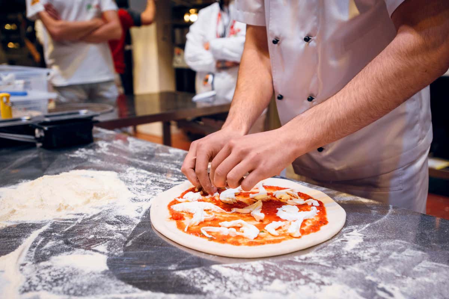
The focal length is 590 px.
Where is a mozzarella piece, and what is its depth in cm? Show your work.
Location: (196, 206)
Edge pixels: (171, 206), (225, 211)
Span in pixels = sqrt((225 - 171)^2 + (211 - 206)^2) = 54 px
True span ≈ 9.2 cm
Distance = focal length * true span / span in pixels = 590 * 9.2 / 54 = 100.5 cm
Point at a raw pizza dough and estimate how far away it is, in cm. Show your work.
Location: (244, 250)
Edge pixels: (152, 224), (342, 226)
Span in pixels = sqrt((342 - 152)^2 + (226 - 224)^2) = 190 px
True span ≈ 28.8 cm
Distance = focal length * true span / span in pixels = 590 * 28.8 / 190 = 89.4 cm
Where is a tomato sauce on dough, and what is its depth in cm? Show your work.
Location: (248, 218)
Edge pixels: (170, 218), (326, 218)
Span in pixels = 326 - 170 = 156 px
True span ≈ 25.3 cm
Distance = focal length * true span / span in pixels = 590 * 25.3 / 156 = 95.7 cm
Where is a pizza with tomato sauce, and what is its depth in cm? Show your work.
Location: (247, 218)
Edge pixels: (152, 218), (344, 218)
Span in pixels = 344 - 152 = 192 px
True span ≈ 31.1 cm
Distance = focal length * true span / span in pixels = 590 * 31.1 / 192 = 95.6 cm
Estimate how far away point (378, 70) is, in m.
0.920
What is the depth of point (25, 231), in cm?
93.1
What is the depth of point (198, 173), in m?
1.006
